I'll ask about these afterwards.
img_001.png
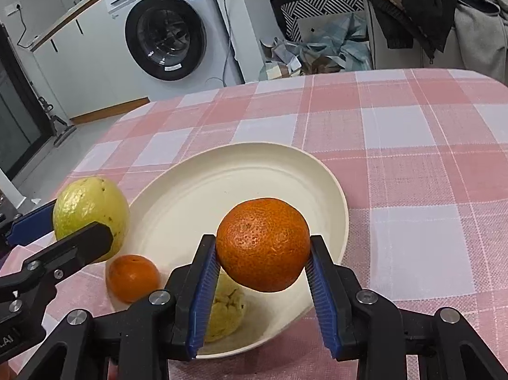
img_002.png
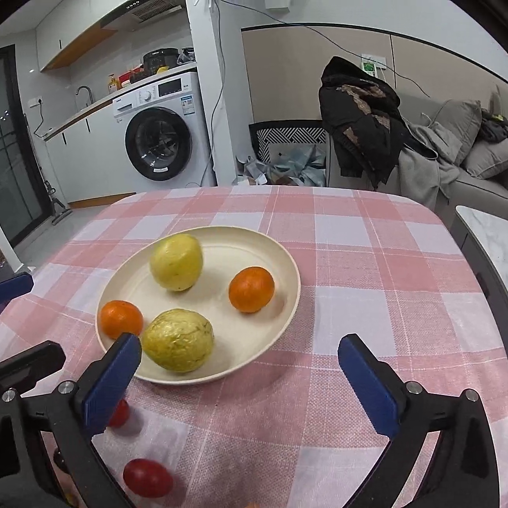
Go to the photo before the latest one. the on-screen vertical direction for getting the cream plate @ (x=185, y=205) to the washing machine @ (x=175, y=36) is up
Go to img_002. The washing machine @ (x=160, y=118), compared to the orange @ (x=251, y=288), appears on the left side in the image.
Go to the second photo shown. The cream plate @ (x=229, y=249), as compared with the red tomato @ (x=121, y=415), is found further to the right in the image.
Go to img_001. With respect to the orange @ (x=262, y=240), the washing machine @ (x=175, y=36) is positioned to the left in the frame.
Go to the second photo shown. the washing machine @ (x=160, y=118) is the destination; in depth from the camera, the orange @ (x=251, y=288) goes farther
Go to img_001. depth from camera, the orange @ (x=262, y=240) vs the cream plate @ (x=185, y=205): closer
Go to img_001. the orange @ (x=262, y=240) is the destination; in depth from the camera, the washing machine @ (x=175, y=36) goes closer
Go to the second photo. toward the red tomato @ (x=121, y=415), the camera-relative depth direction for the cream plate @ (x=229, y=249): closer
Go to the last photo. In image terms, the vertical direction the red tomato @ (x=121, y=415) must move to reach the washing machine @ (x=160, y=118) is up.
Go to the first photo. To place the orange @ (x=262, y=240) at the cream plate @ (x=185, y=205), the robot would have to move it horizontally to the left in the image.
